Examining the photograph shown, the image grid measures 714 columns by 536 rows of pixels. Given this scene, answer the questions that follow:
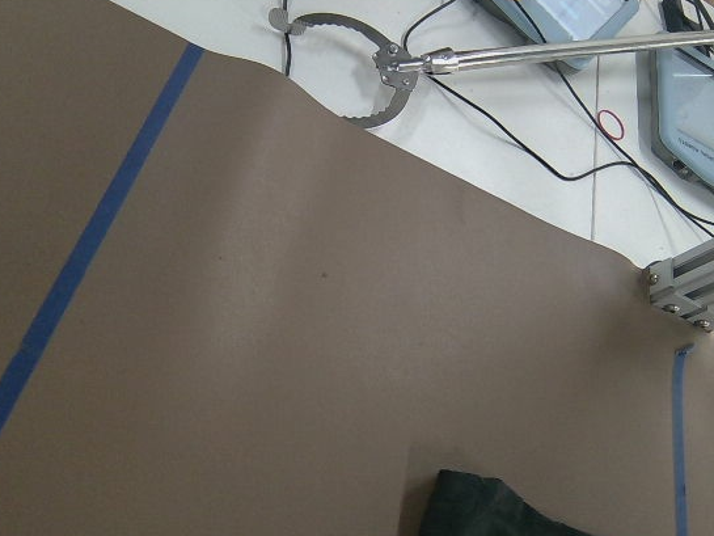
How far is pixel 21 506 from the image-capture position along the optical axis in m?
0.255

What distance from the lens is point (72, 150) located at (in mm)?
326

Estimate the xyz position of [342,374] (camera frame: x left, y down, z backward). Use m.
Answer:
(0.008, 0.059, -0.337)

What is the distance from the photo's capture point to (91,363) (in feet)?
0.945

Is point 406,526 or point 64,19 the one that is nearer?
point 406,526

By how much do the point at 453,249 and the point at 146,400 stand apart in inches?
8.41

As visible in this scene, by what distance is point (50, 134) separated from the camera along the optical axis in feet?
1.067

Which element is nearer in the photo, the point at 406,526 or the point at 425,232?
the point at 406,526

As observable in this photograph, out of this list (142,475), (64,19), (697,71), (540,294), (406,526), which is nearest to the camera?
(142,475)

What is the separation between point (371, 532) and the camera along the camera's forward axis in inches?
12.15

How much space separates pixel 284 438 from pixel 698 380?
32.8 cm

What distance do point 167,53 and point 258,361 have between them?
0.197m

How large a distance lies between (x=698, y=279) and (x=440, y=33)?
0.385 m

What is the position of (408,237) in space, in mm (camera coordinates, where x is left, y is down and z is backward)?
(-33, -19, -394)

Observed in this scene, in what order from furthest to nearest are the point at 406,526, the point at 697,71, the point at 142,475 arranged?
the point at 697,71 > the point at 406,526 > the point at 142,475

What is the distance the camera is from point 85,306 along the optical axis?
0.297m

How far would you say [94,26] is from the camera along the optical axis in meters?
0.363

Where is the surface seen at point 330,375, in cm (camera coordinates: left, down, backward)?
(1.4, 5.9, -33.4)

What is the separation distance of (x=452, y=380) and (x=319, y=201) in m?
0.136

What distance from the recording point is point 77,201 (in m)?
0.317

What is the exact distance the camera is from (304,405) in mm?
321

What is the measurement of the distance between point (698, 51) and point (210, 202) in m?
0.770
